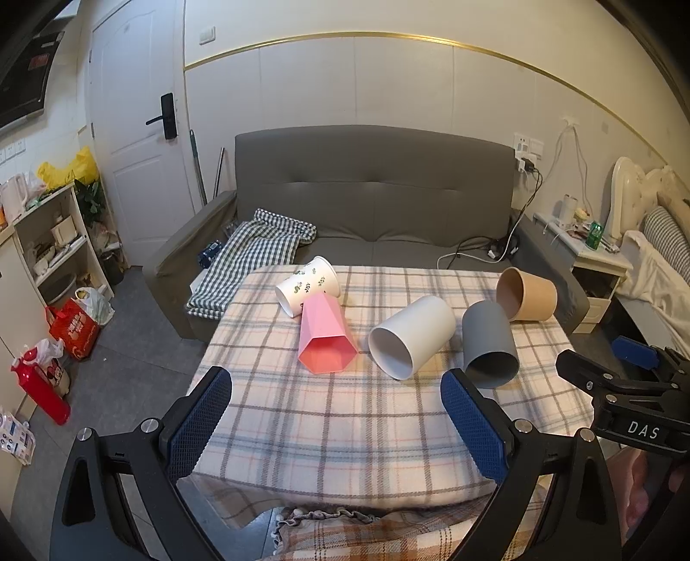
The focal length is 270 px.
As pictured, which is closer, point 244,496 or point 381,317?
point 244,496

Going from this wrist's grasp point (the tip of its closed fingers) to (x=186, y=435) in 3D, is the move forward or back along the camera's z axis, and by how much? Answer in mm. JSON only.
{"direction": "back", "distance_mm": 64}

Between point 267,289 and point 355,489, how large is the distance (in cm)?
34.7

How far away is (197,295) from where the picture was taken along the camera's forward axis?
0.738m

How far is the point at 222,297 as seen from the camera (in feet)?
2.364

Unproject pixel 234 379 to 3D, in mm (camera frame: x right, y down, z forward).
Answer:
(-128, 107, 307)

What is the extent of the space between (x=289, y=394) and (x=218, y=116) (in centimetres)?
122.2

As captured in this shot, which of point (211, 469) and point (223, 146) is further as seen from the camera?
point (223, 146)

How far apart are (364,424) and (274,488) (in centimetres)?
11.9

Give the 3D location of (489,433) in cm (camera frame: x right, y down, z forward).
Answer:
(4.8, 4.3, 6.5)

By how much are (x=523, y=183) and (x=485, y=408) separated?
4.226ft

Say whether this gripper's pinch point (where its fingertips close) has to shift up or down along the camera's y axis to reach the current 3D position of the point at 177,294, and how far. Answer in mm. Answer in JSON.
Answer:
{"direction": "up", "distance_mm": 38}

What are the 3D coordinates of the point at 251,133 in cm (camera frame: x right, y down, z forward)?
(-34.7, -67.0, 91.3)

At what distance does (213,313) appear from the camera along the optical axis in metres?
0.713

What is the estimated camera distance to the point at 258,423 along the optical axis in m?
0.262

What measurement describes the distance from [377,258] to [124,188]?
1597mm

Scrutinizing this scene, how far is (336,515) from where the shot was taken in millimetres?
218

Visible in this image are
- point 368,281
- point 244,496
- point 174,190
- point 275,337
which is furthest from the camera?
point 174,190

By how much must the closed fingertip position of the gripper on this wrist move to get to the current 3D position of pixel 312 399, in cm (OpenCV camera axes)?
(-2.7, 8.5, 15.8)

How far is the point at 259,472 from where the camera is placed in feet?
0.705

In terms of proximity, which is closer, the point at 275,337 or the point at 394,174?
the point at 275,337

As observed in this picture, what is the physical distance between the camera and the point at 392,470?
217mm

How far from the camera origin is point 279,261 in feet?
2.725

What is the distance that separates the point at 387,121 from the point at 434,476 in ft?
3.652

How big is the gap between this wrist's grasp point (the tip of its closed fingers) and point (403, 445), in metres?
0.178

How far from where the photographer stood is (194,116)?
91.9cm

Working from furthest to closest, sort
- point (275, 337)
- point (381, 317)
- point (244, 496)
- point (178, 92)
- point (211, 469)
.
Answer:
point (178, 92) > point (381, 317) > point (275, 337) > point (244, 496) > point (211, 469)
